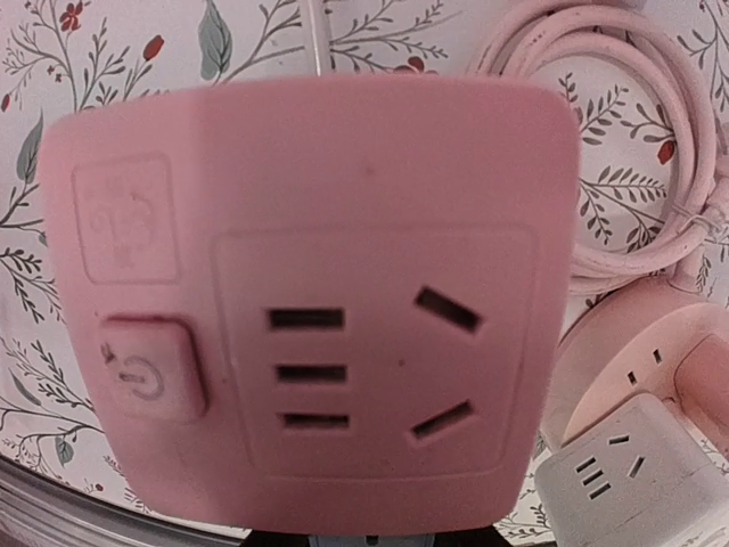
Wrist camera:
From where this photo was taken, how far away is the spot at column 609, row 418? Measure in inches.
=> Its depth is about 4.5 in.
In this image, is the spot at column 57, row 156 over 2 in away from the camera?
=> nope
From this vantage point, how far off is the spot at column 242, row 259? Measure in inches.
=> That's 1.3 in.
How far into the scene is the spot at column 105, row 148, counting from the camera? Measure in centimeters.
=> It's roughly 3.0 cm from the lens.
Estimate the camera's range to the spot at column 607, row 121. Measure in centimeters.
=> I'd estimate 11.3 cm.
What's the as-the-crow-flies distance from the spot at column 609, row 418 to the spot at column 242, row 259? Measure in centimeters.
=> Approximately 13.9 cm.
